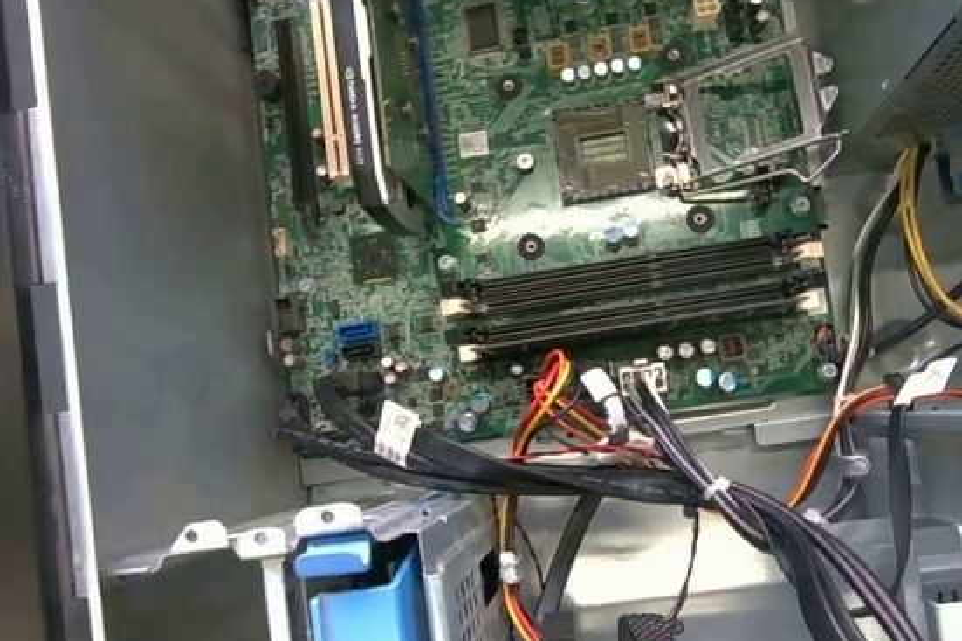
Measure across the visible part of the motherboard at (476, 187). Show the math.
Actual size ≈ 24.0 cm
Edge pixels: (270, 201), (808, 166)
Size in the image = √((808 − 270)² + (201 − 166)²) = 539 px
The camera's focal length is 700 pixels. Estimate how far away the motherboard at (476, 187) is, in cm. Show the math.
Distance = focal length × actual size ÷ size in the image = 700 × 24.0 ÷ 539 = 31.2 cm
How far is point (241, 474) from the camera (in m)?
0.268
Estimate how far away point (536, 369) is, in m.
0.300
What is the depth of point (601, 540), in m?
0.316
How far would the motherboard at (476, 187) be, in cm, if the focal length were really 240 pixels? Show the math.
Distance = focal length × actual size ÷ size in the image = 240 × 24.0 ÷ 539 = 10.7 cm
